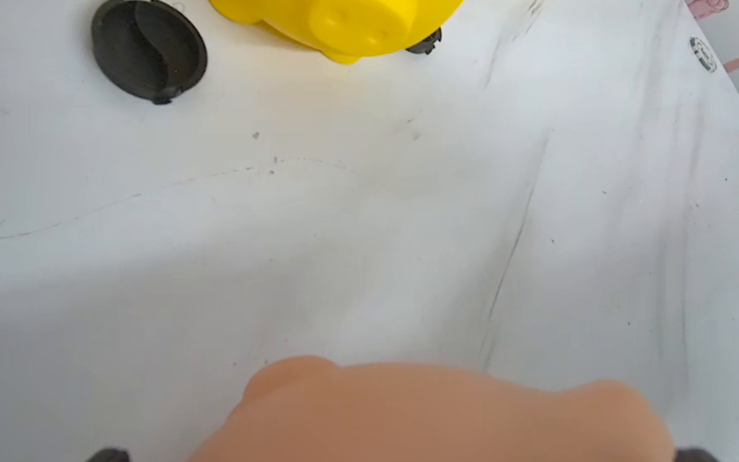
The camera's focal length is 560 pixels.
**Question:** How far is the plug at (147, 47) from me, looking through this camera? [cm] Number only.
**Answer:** 18.1

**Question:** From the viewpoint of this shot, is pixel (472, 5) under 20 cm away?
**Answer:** no

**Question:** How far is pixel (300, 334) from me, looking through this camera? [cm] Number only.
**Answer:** 18.3

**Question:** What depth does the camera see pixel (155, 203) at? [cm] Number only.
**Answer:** 17.1

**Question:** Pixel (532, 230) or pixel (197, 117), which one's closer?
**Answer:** pixel (197, 117)

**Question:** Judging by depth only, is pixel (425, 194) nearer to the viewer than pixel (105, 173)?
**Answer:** no

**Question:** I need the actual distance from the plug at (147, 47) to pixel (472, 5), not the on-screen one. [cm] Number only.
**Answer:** 20.6

